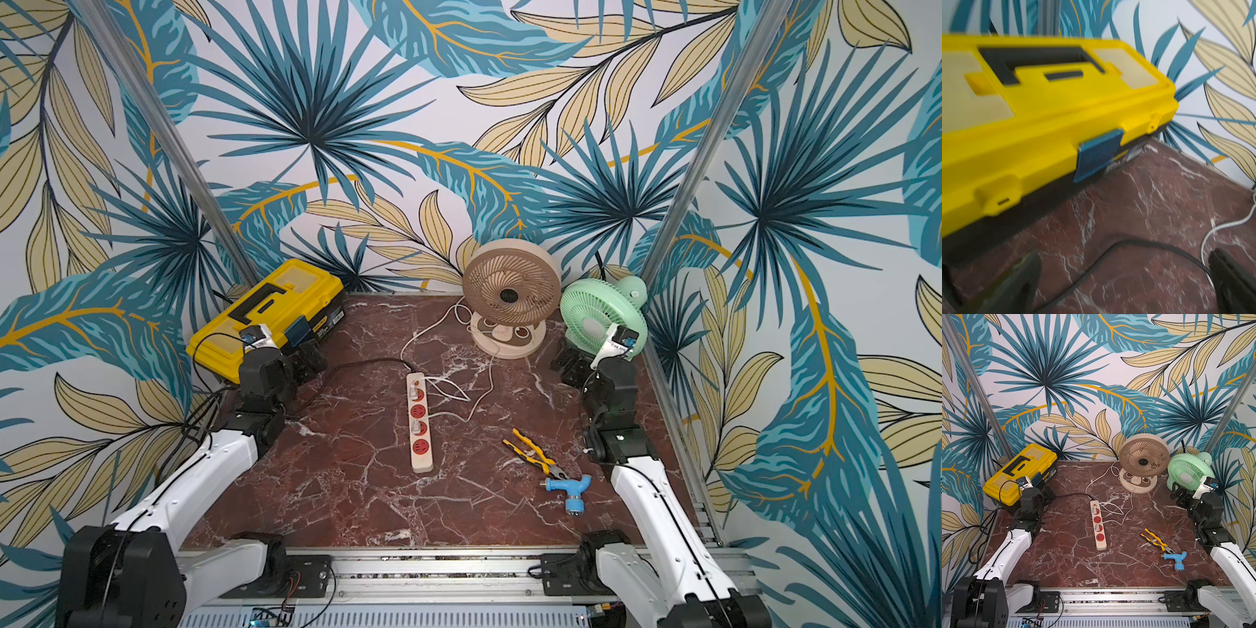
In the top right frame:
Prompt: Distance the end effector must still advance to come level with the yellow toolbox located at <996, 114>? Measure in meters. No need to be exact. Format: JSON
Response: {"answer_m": 0.08}

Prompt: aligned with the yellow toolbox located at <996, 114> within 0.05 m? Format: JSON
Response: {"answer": false}

